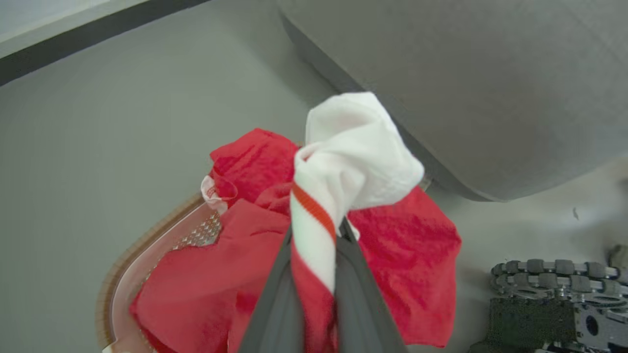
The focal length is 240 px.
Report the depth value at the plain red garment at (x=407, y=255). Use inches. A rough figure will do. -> 10
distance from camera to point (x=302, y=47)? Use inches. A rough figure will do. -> 18
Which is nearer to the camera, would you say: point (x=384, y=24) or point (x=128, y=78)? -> point (x=384, y=24)
